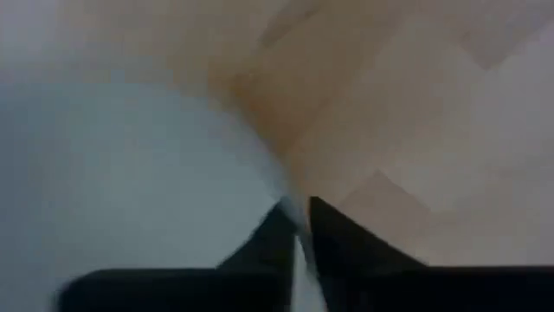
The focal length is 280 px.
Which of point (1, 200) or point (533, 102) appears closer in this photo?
point (533, 102)

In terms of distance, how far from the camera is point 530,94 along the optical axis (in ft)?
0.39

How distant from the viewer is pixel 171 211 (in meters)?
0.15

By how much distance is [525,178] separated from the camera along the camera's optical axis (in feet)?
0.45

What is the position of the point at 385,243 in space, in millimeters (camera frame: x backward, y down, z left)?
(-68, 21, -26)

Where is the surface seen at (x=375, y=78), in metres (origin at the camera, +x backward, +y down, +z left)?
(-0.127, -0.037, -0.044)

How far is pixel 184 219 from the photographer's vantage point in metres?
0.15

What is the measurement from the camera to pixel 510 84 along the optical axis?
0.390ft

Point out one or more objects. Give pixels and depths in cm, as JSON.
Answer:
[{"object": "white bowl", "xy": [130, 173], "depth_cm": 14.6}]

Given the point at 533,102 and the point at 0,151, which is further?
the point at 0,151

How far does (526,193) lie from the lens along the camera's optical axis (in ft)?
0.46

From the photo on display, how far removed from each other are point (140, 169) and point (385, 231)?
0.14m

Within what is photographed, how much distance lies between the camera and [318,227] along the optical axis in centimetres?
8.3

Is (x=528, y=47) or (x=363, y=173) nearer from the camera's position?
(x=528, y=47)

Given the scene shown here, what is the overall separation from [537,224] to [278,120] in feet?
0.49

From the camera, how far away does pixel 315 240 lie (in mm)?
87

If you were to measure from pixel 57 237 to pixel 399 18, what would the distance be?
21.1 centimetres
